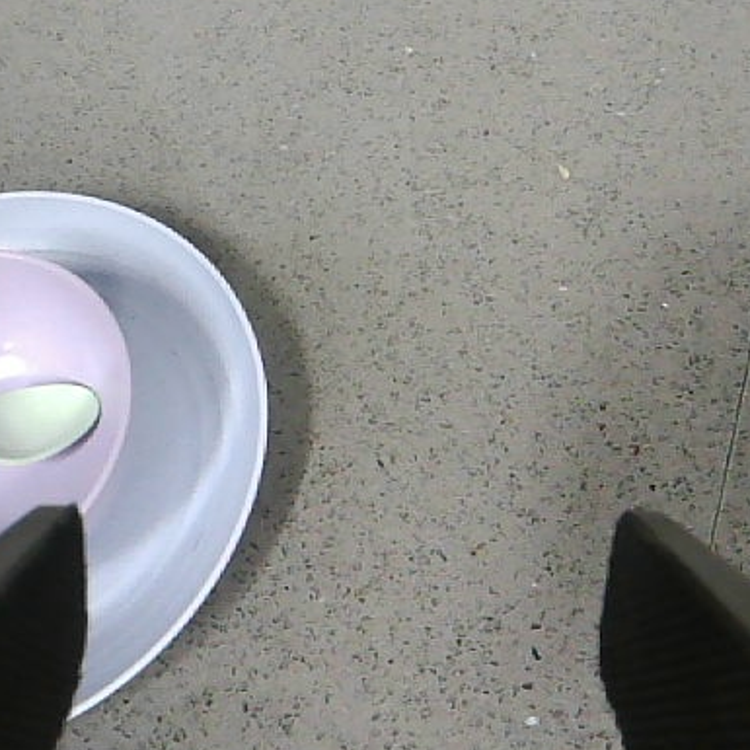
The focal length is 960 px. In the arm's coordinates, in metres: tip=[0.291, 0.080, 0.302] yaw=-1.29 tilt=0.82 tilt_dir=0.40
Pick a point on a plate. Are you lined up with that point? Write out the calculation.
Plate: at (187, 429)
Spot straight below the gripper: (420, 713)
Gap right in the picture ≈ -0.086 m
Gap up in the picture ≈ 0.101 m
Picture right, in the arm's axes = (cos(yaw), sin(yaw)) = (cos(-1.29), sin(-1.29)) = (0.277, -0.961)
Picture up, in the arm's axes = (-sin(yaw), cos(yaw)) = (0.961, 0.277)
Move = gap right × picture right + gap up × picture up = -0.086 × (0.277, -0.961) + 0.101 × (0.961, 0.277) = (0.073, 0.111) m
Target = tip + move = (0.291, 0.080) + (0.073, 0.111) = (0.364, 0.191) m
Length of the move = √(0.073² + 0.111²) = 0.133 m
Lined up (within 0.02 m)? 0.133 ≥ 0.02, so no
